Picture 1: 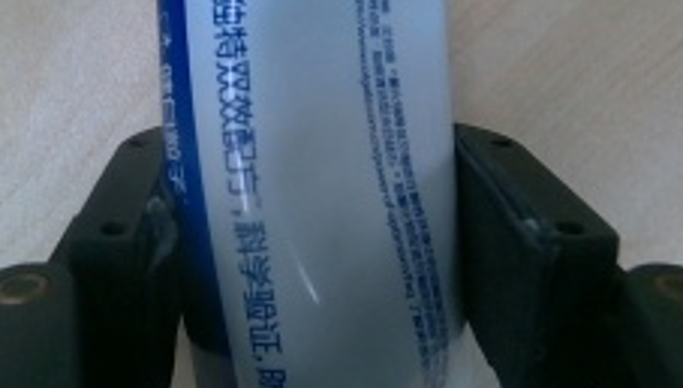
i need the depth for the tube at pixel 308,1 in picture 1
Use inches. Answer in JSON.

{"estimate_in": 3.0}

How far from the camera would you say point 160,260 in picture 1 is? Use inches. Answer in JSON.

{"estimate_in": 2.8}

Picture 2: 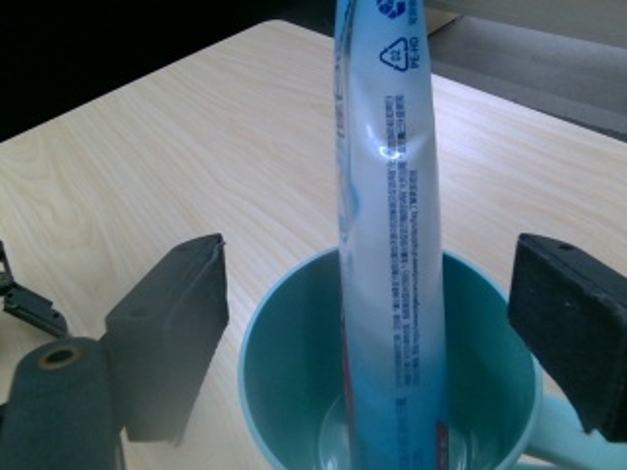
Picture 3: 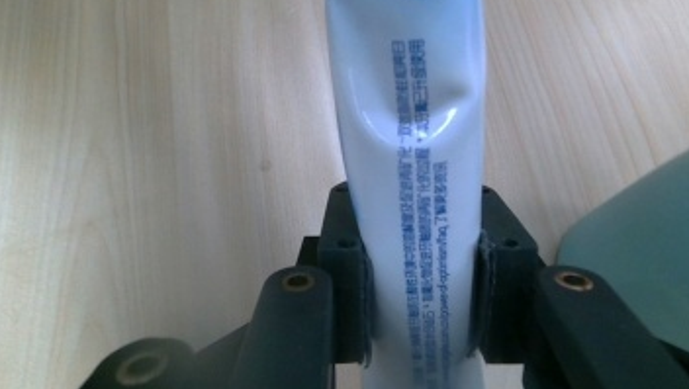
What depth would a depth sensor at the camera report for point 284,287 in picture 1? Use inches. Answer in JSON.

{"estimate_in": 3.0}

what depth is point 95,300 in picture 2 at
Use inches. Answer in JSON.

{"estimate_in": 11.6}

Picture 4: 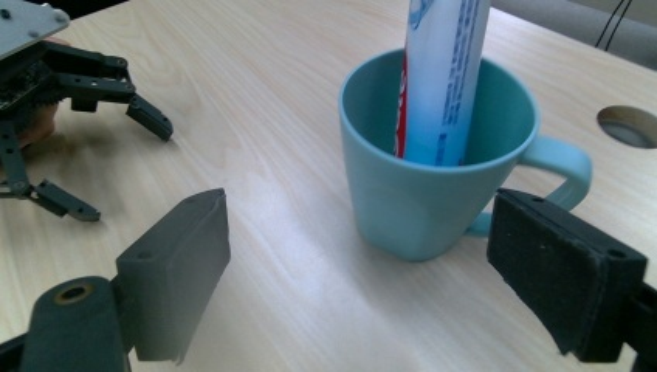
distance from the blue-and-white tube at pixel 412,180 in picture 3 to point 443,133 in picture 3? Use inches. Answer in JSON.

{"estimate_in": 0.4}

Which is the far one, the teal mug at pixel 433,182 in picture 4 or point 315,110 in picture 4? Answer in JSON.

{"estimate": "point 315,110 in picture 4"}

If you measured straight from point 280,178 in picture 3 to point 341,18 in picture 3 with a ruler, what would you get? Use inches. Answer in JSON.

{"estimate_in": 6.0}

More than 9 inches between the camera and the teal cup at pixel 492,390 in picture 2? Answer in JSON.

{"estimate": false}

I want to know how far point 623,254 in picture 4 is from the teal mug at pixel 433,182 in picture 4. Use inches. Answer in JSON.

{"estimate_in": 2.9}

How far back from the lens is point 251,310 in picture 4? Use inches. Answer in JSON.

{"estimate_in": 7.9}

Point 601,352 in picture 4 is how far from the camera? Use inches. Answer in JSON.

{"estimate_in": 2.7}

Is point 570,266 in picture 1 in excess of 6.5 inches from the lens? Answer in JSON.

{"estimate": false}

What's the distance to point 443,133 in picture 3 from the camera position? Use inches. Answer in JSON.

{"estimate_in": 2.7}

